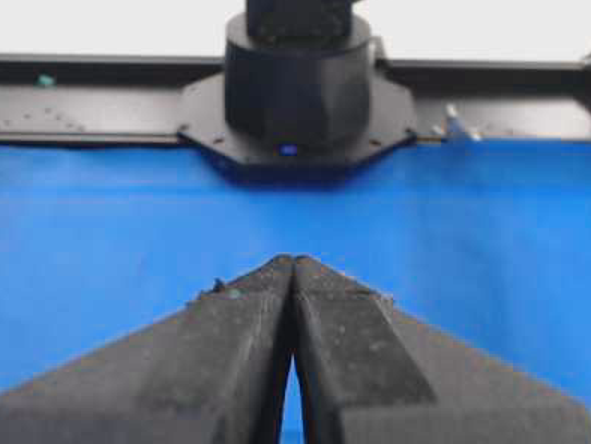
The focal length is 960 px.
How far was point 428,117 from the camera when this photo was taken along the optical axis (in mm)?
872

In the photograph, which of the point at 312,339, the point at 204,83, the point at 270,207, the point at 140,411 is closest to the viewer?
the point at 140,411

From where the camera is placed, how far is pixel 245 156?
75.2cm

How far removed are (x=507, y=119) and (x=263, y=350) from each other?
2.563 feet

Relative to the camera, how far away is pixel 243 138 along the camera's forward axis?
2.541 feet

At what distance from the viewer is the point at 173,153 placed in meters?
0.790

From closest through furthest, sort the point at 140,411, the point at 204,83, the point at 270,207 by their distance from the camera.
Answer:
the point at 140,411, the point at 270,207, the point at 204,83

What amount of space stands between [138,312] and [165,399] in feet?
1.758

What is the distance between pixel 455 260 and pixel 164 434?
60.3 cm

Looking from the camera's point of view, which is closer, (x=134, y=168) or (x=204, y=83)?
(x=134, y=168)

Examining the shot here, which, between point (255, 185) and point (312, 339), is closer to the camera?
point (312, 339)

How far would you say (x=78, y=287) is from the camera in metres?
0.644

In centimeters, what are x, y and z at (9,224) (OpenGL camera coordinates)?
(-21.3, -0.2, -70.7)

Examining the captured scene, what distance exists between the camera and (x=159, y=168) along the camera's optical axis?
77.4cm

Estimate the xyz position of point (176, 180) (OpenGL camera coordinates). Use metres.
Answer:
(-0.095, 0.033, -0.762)

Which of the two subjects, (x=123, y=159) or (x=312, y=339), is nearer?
(x=312, y=339)

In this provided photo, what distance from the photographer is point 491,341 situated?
0.605 m

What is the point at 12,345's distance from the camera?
590 mm

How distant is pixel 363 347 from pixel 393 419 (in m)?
0.021

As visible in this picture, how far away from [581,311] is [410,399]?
0.569 meters

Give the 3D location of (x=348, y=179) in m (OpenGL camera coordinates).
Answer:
(0.043, 0.034, -0.768)

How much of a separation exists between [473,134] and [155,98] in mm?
302

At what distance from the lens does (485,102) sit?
90.3cm
